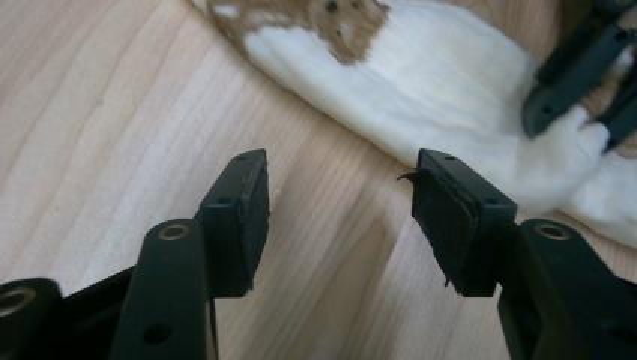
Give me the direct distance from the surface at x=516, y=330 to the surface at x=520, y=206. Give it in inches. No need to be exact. 2 in
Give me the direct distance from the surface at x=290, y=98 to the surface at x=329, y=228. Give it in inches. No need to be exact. 2 in
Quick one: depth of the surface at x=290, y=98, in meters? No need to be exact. 0.13 m
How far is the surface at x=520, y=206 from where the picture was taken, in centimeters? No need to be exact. 10 cm
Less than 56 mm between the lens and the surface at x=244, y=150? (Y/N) N
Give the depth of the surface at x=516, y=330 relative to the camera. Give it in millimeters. 63 mm
